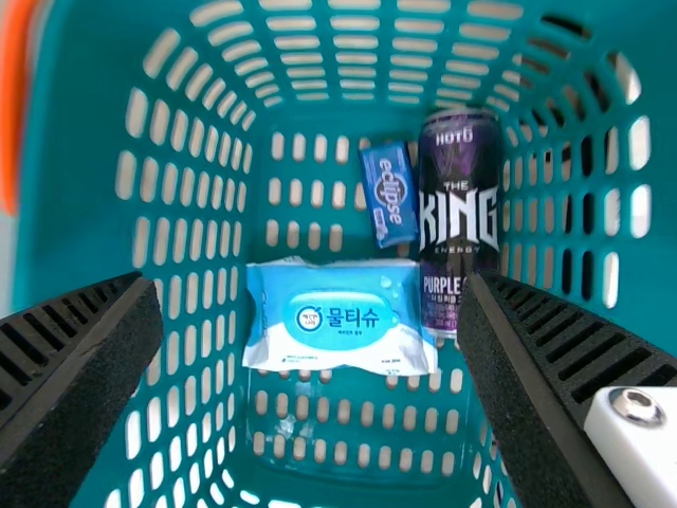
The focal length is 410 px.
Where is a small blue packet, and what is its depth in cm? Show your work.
Position in the image: (386, 168)
Endpoints: (381, 146), (400, 242)
Apparent size = sqrt((400 - 381)**2 + (242 - 146)**2) = 98 px
Physical size ~ 7.5 cm
Depth = focal length * physical size / apparent size = 410 * 7.5 / 98 = 31.4 cm
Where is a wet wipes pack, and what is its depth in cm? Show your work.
Position in the image: (340, 314)
Endpoints: (340, 367), (341, 263)
Apparent size = sqrt((341 - 340)**2 + (367 - 263)**2) = 104 px
Physical size ~ 7.5 cm
Depth = focal length * physical size / apparent size = 410 * 7.5 / 104 = 29.6 cm
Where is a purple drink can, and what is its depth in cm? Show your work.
Position in the image: (459, 142)
Endpoints: (420, 223), (497, 223)
Apparent size = 497 - 420 = 77 px
Physical size ~ 5.2 cm
Depth = focal length * physical size / apparent size = 410 * 5.2 / 77 = 27.7 cm
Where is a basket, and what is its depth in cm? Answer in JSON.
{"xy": [196, 129], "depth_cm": 24.6}
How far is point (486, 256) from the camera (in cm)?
27.6
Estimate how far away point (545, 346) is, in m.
0.084
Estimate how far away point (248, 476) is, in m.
0.342
